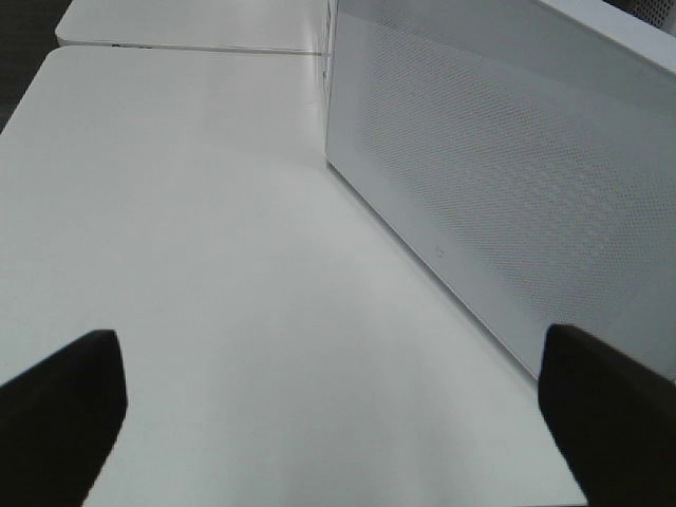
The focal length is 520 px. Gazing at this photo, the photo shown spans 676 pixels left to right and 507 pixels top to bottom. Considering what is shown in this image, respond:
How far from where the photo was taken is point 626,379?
9.2 centimetres

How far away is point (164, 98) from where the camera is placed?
610 millimetres

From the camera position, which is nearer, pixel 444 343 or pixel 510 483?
pixel 510 483

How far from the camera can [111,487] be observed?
324 millimetres

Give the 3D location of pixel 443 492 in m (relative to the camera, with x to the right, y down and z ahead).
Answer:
(0.068, 0.165, 0.332)

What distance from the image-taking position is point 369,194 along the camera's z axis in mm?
493

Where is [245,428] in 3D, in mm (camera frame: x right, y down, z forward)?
(-61, 133, 354)

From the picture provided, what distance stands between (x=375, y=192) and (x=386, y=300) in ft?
0.35

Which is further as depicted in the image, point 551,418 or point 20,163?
point 20,163

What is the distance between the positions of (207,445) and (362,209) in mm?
249

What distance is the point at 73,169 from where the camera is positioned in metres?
0.52

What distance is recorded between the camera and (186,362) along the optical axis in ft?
1.26

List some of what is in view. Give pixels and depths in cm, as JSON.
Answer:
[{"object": "white perforated microwave panel", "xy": [507, 169], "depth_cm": 33.1}]

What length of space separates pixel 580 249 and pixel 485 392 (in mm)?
133

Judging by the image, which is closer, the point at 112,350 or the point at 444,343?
the point at 112,350

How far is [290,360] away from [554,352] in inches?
11.58

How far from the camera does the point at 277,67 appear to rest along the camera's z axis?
26.15 inches

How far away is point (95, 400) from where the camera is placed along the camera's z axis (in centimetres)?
10.6
